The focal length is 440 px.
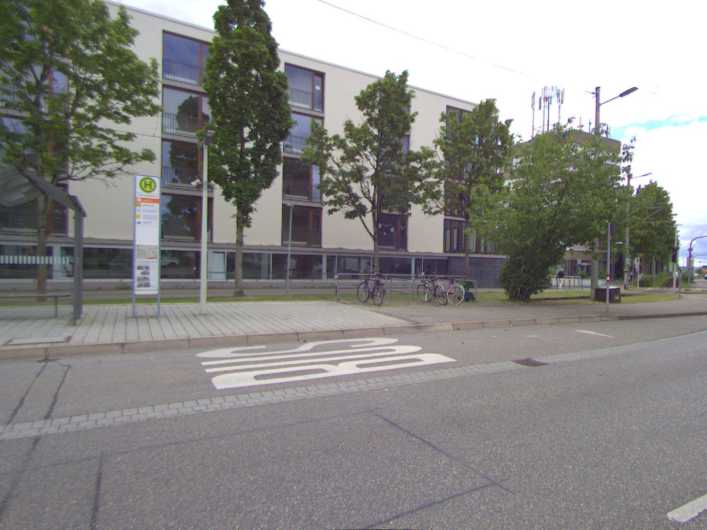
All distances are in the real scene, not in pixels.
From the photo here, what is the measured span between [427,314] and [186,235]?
56.1ft

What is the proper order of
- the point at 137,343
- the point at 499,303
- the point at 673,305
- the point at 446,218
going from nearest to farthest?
1. the point at 137,343
2. the point at 499,303
3. the point at 673,305
4. the point at 446,218

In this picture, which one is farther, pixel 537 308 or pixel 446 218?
pixel 446 218

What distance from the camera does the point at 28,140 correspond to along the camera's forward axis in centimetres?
1505

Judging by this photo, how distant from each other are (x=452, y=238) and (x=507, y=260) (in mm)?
15677

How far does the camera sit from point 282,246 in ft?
81.6

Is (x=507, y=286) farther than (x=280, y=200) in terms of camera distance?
No

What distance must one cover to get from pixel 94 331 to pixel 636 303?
18.5 m

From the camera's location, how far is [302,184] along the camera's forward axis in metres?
29.8

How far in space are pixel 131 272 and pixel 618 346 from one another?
34.9ft

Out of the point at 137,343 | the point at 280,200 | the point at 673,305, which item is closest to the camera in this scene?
the point at 137,343

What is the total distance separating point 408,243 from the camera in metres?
30.5

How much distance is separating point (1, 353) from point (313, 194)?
23380 millimetres

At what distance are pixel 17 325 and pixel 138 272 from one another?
93.3 inches

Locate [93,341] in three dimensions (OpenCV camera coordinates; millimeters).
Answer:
(-4123, 1165, 7167)

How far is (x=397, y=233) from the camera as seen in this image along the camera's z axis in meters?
32.5

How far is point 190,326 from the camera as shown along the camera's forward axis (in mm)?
8660

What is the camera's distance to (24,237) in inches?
781

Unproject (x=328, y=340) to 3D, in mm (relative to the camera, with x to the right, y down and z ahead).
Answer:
(-466, 1410, 8441)

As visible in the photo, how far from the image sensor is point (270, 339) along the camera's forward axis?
8296 mm

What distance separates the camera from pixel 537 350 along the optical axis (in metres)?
8.10

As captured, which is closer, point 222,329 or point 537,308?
point 222,329

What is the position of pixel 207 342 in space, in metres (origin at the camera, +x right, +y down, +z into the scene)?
(-2.59, 1.33, 7.93)
